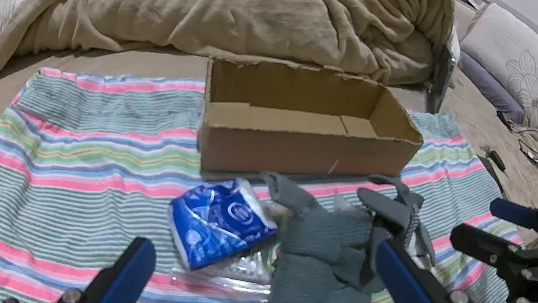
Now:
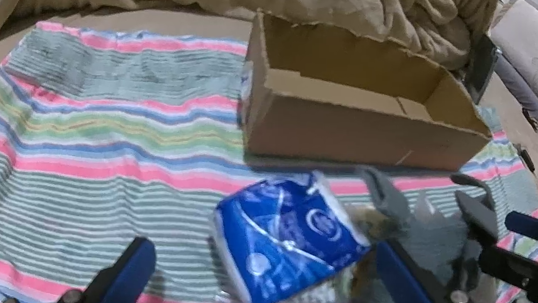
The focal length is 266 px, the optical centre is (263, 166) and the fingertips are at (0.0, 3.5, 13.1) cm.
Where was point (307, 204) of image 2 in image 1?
[229, 200]
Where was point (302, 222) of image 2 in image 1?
[224, 211]
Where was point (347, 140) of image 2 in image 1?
[276, 156]
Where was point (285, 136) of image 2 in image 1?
[226, 155]
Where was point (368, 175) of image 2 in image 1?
[271, 178]
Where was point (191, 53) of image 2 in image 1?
[163, 93]
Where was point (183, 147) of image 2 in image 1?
[155, 167]
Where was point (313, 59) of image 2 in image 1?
[260, 91]
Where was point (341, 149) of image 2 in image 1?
[273, 163]
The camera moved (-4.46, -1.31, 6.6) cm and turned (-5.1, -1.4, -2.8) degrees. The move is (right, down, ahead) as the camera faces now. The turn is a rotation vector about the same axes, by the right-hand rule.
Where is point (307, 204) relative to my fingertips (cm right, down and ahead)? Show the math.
Same point in image 1: (229, 200)
Lens distortion: small
With the camera's turn undone = (229, 200) rotated by (5.1, 1.4, 2.8) degrees = (235, 175)
Disparity in x = 235 - 307 = -72 px
Pixels from centre = 235 - 263 = -28 px
Depth = (focal length * move right - pixels from centre * move ahead) / disparity = (266 * (-4.46) - (-28) * 6.6) / (-72) = (-1186.36 - (-184.8)) / (-72) = -1001.56 / (-72) = 13.9 cm
Right of the camera = (x - centre x) * depth / focal length = (307 - 263) * 13.9 / 266 = 2.3 cm
Down from the camera = (y - centre y) * depth / focal length = (204 - 166) * 13.9 / 266 = 2.0 cm
From the fingertips = (right, down, depth) - fingertips = (2.3, 2.0, 13.9) - (0.0, 3.5, 13.1) = (2.3, -1.5, 0.8) cm
Is that point where the fingertips would close? maybe
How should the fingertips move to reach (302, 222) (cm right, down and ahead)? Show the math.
Same point in image 1: (224, 211)
Lens distortion: small
With the camera's turn undone = (224, 211) rotated by (5.1, 1.4, 2.8) degrees = (229, 185)
Disparity in x = 229 - 302 = -73 px
Pixels from centre = 229 - 263 = -34 px
Depth = (focal length * move right - pixels from centre * move ahead) / disparity = (266 * (-4.46) - (-34) * 6.6) / (-73) = (-1186.36 - (-224.4)) / (-73) = -961.96 / (-73) = 13.2 cm
Right of the camera = (x - centre x) * depth / focal length = (302 - 263) * 13.2 / 266 = 1.9 cm
Down from the camera = (y - centre y) * depth / focal length = (222 - 166) * 13.2 / 266 = 2.8 cm
From the fingertips = (right, down, depth) - fingertips = (1.9, 2.8, 13.2) - (0.0, 3.5, 13.1) = (1.9, -0.7, 0.1) cm
Is that point where the fingertips would close? maybe
